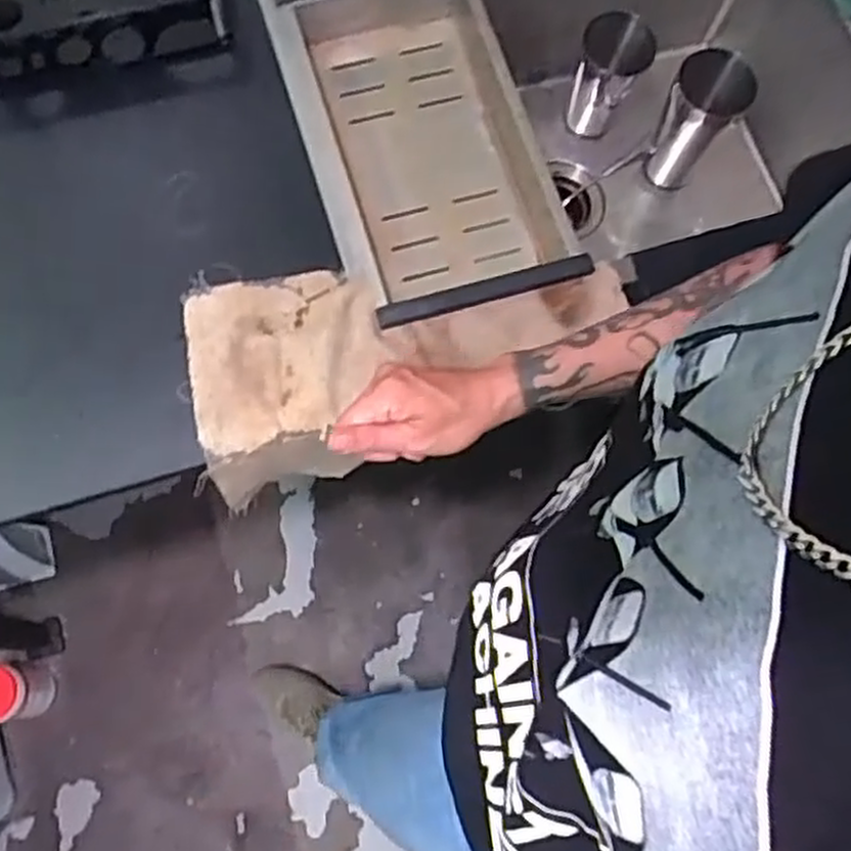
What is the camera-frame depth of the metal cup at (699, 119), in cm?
96.1
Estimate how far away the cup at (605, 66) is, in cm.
98.8
